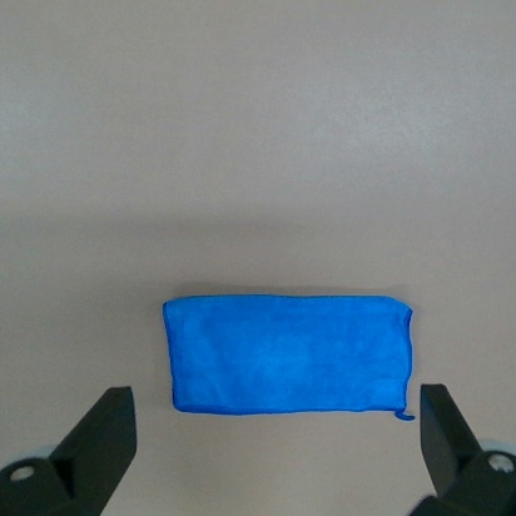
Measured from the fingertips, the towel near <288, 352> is 443 millimeters away.
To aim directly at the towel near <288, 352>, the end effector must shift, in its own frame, down.
